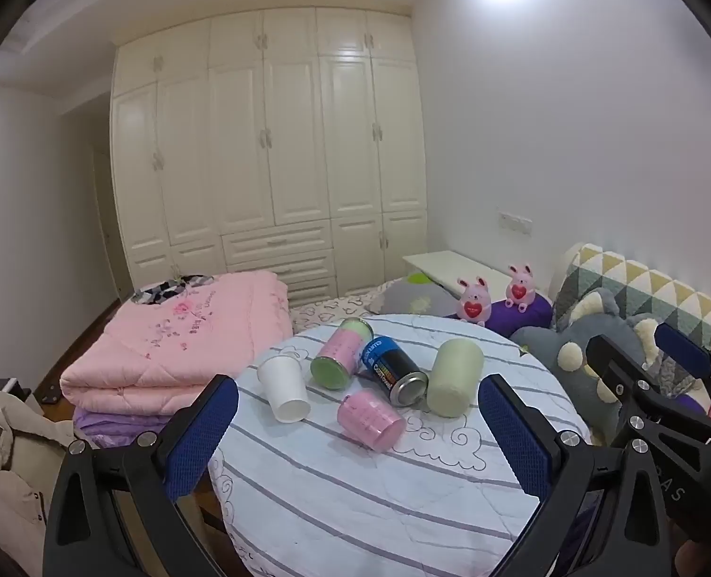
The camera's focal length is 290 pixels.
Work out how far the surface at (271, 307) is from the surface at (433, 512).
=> About 1.10m
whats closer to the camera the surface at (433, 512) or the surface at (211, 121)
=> The surface at (433, 512)
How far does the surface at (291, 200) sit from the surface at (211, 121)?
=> About 0.83m
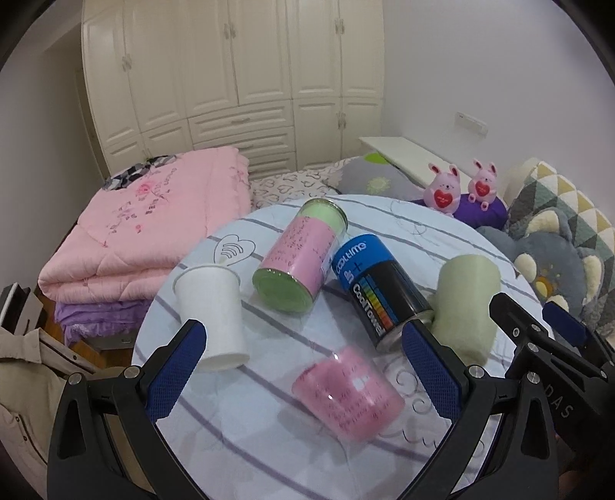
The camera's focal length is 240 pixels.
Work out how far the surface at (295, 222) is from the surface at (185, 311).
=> About 0.15m
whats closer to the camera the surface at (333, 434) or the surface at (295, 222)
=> The surface at (333, 434)
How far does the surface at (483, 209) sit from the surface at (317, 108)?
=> About 1.45m
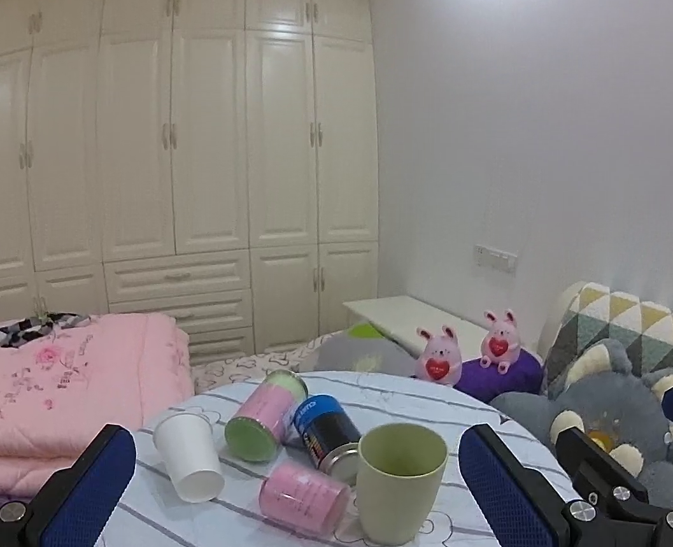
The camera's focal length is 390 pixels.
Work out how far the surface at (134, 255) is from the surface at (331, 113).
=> About 1.34m
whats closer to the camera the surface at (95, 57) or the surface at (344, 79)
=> The surface at (95, 57)
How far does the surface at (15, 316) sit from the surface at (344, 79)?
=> About 2.28m
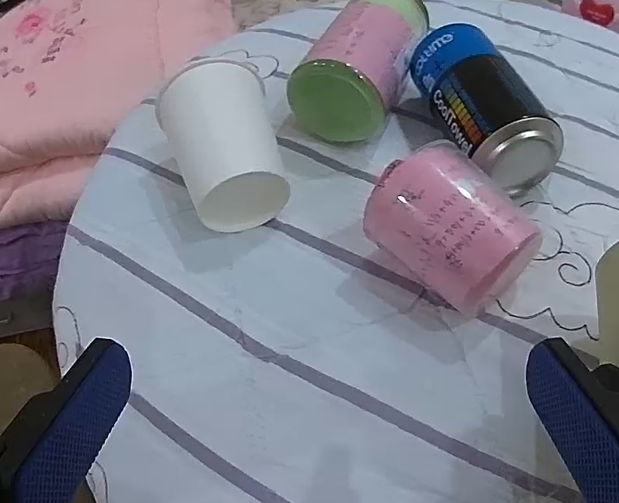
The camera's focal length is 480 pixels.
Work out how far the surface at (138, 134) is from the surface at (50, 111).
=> About 0.46m
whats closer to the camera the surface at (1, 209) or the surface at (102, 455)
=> The surface at (102, 455)
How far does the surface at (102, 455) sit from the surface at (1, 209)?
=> About 0.70m
